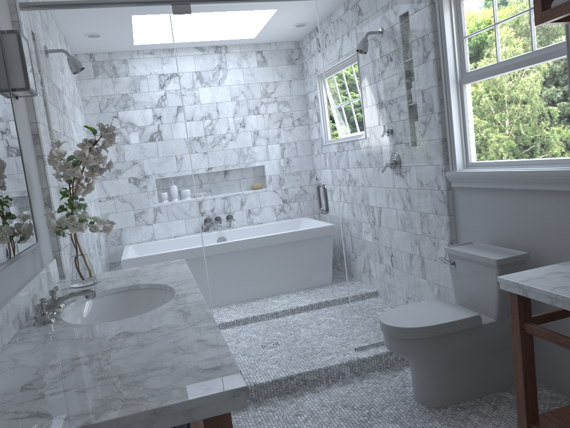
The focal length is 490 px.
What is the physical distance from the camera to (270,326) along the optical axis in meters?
5.20

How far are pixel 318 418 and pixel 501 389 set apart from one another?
0.97 m

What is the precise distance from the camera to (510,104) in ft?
44.0

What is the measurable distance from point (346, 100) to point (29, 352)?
618 cm

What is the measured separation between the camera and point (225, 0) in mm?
2666

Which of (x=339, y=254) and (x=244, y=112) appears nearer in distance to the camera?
(x=339, y=254)

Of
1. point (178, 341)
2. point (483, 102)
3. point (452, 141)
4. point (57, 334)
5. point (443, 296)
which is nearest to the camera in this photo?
point (178, 341)

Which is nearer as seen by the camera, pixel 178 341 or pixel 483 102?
pixel 178 341

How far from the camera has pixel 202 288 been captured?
5721 mm

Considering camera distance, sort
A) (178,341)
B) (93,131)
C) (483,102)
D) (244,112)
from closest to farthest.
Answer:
(178,341) < (93,131) < (244,112) < (483,102)

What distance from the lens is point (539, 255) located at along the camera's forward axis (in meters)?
2.49

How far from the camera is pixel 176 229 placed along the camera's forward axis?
21.6 ft

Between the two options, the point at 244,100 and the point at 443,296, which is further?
the point at 244,100

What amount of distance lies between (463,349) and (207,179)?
499 centimetres

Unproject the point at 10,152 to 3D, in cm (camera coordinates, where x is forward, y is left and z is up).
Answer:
(187, 104, 23)

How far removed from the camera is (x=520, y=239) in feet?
8.53

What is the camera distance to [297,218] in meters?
6.90

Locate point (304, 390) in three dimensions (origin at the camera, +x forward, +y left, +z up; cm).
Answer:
(285, -11, -102)

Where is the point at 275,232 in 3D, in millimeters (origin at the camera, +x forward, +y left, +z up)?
(6697, 132, -253)

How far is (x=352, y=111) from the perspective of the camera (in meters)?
6.95

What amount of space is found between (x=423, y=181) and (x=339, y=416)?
12.5 feet

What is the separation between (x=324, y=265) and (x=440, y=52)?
3.57 meters

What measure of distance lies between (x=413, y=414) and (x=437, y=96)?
72.6 inches
